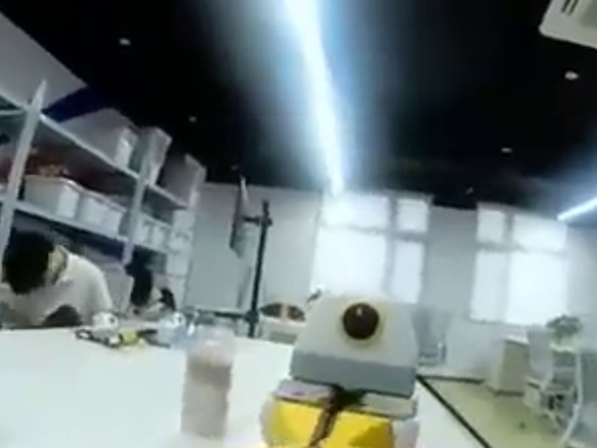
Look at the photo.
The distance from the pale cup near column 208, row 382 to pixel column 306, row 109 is 3.3 metres.
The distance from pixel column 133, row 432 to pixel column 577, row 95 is 3.2 metres.
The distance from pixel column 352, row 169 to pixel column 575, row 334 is 3.2 metres.
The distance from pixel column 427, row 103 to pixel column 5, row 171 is 3.2 metres.
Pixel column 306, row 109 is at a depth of 3.7 metres.
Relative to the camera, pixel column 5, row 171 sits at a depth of 2.4 metres.
